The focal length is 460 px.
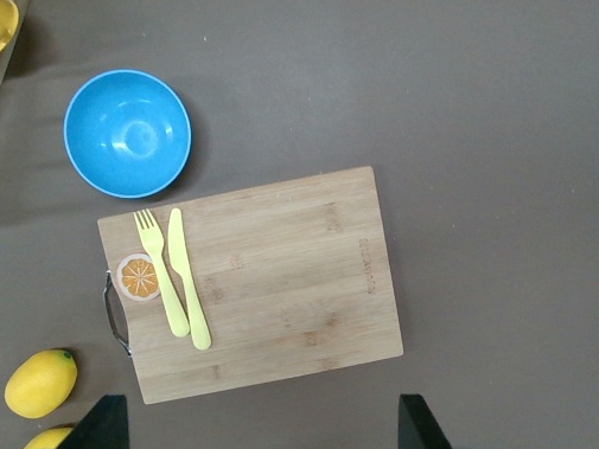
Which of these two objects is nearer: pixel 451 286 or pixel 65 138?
pixel 65 138

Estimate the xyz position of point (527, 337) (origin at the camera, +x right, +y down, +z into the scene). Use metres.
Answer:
(0.289, 0.143, 0.583)

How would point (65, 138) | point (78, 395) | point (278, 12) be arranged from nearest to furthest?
point (65, 138)
point (278, 12)
point (78, 395)

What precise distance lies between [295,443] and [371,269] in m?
0.248

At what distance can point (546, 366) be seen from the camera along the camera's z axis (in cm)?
58.8

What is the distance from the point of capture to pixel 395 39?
53.8cm

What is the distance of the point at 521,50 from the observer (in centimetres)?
54.5

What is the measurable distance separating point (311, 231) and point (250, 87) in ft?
0.602

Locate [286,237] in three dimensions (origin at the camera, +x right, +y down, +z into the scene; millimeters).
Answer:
(-16, 16, 546)

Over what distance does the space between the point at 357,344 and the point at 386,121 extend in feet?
0.891

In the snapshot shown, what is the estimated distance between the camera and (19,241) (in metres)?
0.548

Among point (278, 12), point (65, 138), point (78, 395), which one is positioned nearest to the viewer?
point (65, 138)

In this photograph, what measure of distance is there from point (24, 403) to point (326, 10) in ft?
1.862

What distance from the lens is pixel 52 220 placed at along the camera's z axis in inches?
21.52

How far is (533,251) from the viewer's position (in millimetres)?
571

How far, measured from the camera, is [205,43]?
53.1 cm

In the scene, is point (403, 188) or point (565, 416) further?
point (565, 416)

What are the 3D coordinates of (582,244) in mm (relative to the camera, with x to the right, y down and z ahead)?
(353, 25, 572)

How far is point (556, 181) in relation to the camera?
1.847 feet

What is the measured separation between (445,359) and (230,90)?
42.4 cm

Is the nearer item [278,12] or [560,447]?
[278,12]

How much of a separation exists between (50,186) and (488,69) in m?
0.538

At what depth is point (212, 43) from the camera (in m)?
0.531
